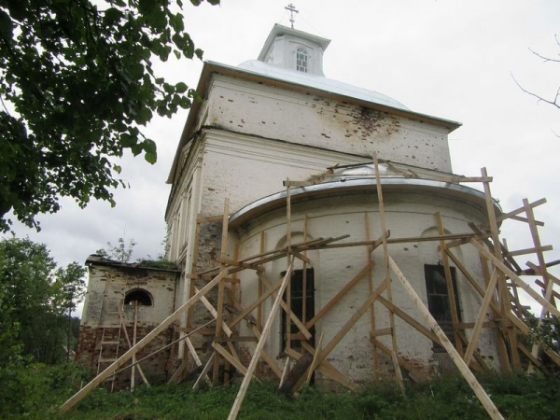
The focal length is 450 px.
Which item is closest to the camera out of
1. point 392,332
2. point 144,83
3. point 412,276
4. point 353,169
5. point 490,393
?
point 144,83

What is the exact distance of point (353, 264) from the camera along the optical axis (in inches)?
382

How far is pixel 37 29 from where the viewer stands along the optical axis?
463 centimetres

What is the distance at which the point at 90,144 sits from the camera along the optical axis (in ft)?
19.2

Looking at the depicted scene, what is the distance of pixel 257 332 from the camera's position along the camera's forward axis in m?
10.2

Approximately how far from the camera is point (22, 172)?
5094 mm

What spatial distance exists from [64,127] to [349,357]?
684 cm

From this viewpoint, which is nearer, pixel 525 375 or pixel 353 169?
pixel 525 375

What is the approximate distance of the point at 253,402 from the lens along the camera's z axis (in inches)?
296

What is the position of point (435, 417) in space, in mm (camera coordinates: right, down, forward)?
(2005, 2680, 5840)

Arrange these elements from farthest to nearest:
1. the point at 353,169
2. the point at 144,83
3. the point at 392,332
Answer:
the point at 353,169 > the point at 392,332 > the point at 144,83

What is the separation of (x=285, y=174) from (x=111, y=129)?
924 centimetres

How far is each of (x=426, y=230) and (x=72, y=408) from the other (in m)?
7.81

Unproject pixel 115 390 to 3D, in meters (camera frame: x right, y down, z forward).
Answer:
(-4.61, 5.05, 12.66)

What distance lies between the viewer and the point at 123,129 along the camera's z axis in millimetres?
4656

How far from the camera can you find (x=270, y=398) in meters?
7.68

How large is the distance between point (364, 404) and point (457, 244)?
13.4 feet

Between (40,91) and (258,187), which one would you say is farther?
(258,187)

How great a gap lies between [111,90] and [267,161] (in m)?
9.86

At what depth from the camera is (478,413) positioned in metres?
5.75

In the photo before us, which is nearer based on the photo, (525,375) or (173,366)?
(525,375)

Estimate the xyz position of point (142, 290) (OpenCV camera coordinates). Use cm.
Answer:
(-438, 257, 1439)

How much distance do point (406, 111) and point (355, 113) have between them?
202 cm
